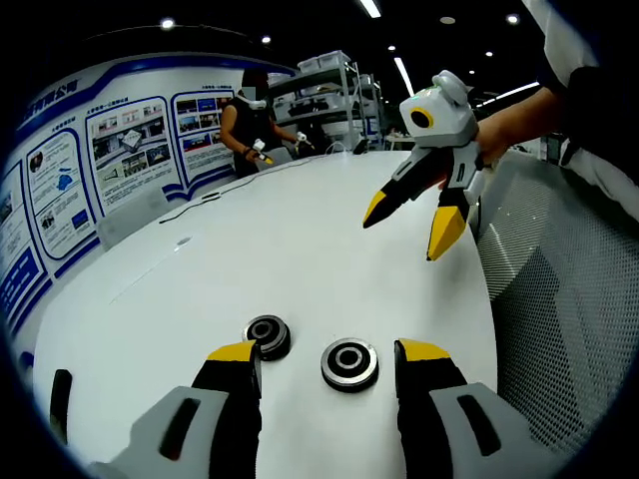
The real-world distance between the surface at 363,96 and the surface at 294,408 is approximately 139 inches.
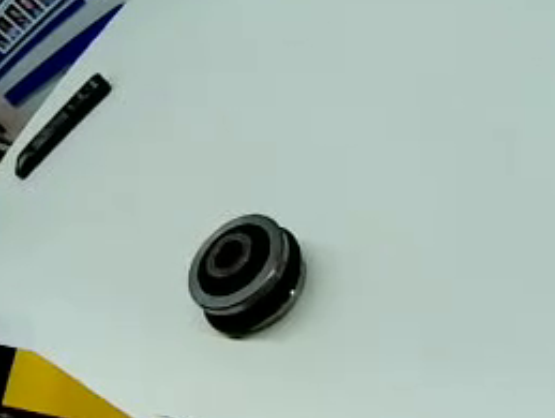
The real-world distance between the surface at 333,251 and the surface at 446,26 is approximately 6 inches.
